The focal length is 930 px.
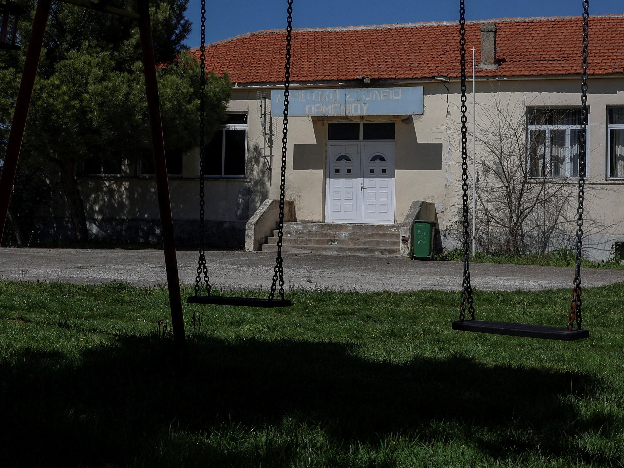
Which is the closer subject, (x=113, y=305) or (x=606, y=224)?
(x=113, y=305)

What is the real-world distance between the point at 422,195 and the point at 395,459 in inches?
729

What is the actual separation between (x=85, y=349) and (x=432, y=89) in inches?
661

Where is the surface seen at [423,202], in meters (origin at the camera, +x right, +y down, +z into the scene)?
(2.55, -0.76, 21.81)

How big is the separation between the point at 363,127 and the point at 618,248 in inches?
253

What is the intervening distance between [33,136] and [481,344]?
1537 centimetres

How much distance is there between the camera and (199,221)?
22.3m

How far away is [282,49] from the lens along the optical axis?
81.8 feet

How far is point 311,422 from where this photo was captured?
475 cm

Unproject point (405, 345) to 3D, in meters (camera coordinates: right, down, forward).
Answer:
(0.73, 0.87, 7.61)

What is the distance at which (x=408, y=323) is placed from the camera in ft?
29.4

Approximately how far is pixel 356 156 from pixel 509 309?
1312 centimetres

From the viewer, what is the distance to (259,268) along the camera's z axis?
52.6 ft

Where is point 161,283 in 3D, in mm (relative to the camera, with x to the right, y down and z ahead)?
(-2010, 649, 12358)

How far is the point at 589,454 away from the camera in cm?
445

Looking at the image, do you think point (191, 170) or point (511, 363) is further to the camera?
point (191, 170)

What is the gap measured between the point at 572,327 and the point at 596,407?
49cm

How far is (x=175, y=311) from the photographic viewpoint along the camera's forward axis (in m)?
6.03

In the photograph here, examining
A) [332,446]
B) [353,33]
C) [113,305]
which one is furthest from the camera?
[353,33]

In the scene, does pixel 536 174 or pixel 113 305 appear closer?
pixel 113 305

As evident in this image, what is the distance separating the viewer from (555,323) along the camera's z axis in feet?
29.8

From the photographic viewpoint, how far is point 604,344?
27.0 feet

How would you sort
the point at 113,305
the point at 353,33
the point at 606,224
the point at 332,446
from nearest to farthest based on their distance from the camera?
the point at 332,446
the point at 113,305
the point at 606,224
the point at 353,33
